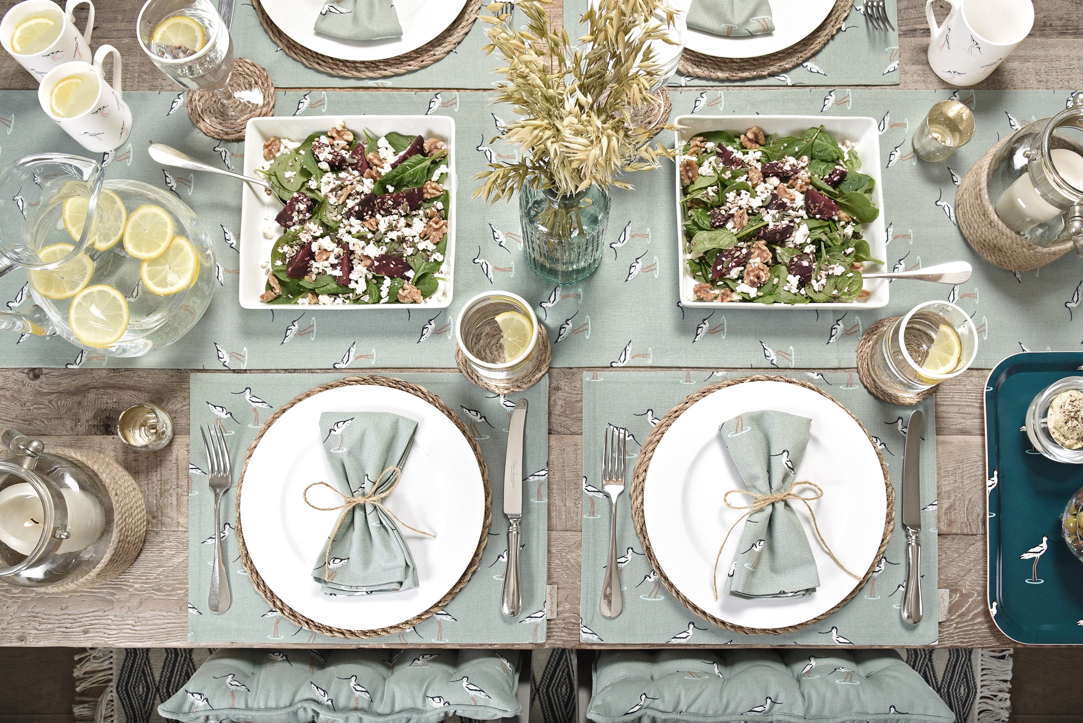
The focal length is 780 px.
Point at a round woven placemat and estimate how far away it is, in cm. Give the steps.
Position in the image: (438, 604)
Edge pixels: (312, 630), (429, 392)
Apparent span = sqrt((429 - 312)^2 + (630 - 392)^2) = 265 px
Actual span: about 30.0 cm
Distance from the camera = focal length * actual span / apparent span = 780 * 30.0 / 265 = 88.3 cm
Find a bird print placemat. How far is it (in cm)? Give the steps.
Position in the image: (435, 629)
Edge pixels: (188, 505), (546, 528)
Apparent span = sqrt((546 - 188)^2 + (528 - 505)^2) = 359 px
Actual span: about 41.9 cm
Distance from the camera = focal length * actual span / apparent span = 780 * 41.9 / 359 = 91.0 cm
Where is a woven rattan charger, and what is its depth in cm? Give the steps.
Position in the image: (642, 522)
Edge pixels: (640, 454), (872, 569)
Apparent span = sqrt((872 - 640)^2 + (569 - 454)^2) = 259 px
Actual span: about 29.7 cm
Distance from the camera = focal length * actual span / apparent span = 780 * 29.7 / 259 = 89.4 cm
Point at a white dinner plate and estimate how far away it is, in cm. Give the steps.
Position in the image: (415, 501)
Edge pixels: (242, 516), (484, 497)
Apparent span = sqrt((484 - 242)^2 + (516 - 497)^2) = 243 px
Actual span: about 27.7 cm
Distance from the camera = focal length * actual span / apparent span = 780 * 27.7 / 243 = 88.9 cm
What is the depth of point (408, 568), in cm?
85.7
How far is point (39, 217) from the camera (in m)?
0.858
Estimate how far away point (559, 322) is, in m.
0.936
